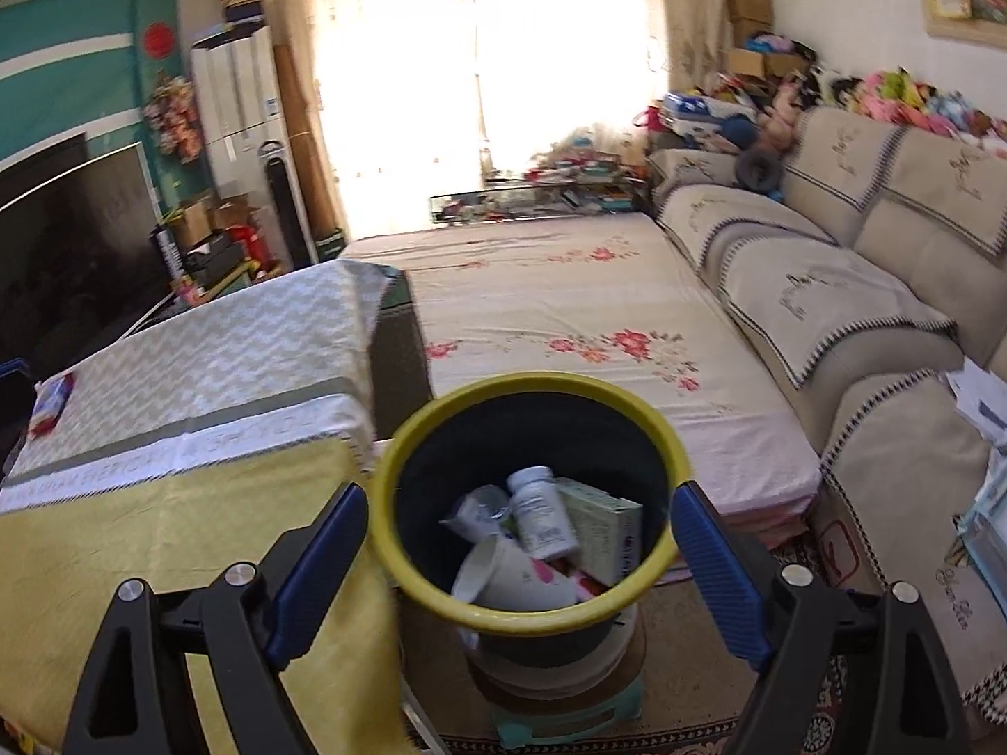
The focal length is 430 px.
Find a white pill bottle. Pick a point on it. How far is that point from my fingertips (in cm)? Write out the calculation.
Where the fingertips would meet: at (521, 492), depth ≈ 12.9 cm
White pill bottle: at (538, 511), depth ≈ 36.4 cm
Forward = object depth − fingertip depth = 36.4 − 12.9 = 23.5 cm
Right of the fingertips ≈ 1.7 cm
Down from the fingertips ≈ 8.5 cm
Total distance = √(forward² + right² + down²) = √(23.5² + 1.7² + 8.5²) = 25.0 cm
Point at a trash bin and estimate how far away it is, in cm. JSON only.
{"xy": [410, 434], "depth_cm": 34.2}
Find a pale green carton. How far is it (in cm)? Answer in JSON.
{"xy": [603, 529], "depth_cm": 33.7}
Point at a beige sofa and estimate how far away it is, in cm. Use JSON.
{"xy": [870, 282], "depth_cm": 84.6}
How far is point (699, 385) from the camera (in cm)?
106.3
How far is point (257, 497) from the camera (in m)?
0.24
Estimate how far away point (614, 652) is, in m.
0.40
